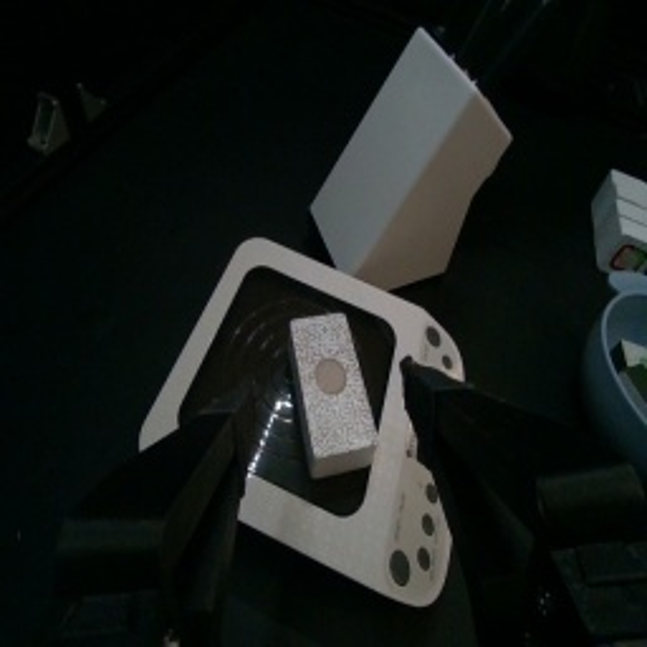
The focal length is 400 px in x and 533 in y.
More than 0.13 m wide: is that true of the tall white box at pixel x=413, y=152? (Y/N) N
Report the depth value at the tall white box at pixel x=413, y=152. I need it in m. 0.264 m
